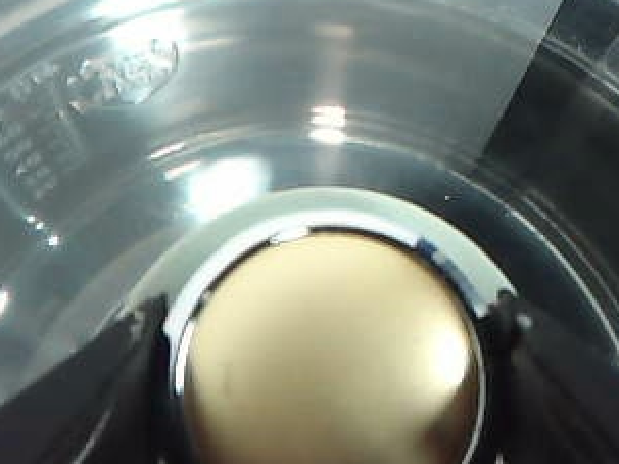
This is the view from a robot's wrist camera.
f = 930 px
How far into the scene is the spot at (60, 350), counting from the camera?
That's 22.5 cm.

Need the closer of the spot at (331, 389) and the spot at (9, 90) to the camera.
The spot at (331, 389).

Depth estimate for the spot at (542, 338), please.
Somewhere near 11.4 cm.

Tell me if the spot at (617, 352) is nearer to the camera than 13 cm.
No.

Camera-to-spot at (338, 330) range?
Looks like 11.3 cm.

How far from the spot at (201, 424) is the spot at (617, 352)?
Looks like 13.4 cm.

